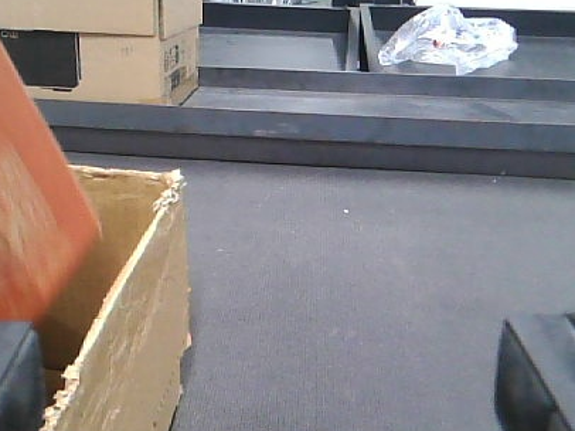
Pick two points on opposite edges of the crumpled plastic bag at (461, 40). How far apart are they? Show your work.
Actual size ~ 27.2 cm
Edges: (394, 33), (518, 47)
Size in pixels = sqrt((518 - 394)**2 + (47 - 33)**2) = 125 px
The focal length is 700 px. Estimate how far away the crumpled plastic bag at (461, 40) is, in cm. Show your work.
Distance from the camera = focal length * actual size / size in pixels = 700 * 27.2 / 125 = 152.3 cm
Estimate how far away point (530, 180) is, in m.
0.893
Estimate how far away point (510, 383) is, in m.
0.100
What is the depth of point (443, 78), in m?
1.161
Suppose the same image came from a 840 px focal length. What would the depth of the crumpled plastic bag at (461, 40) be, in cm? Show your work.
Distance from the camera = focal length * actual size / size in pixels = 840 * 27.2 / 125 = 182.8 cm
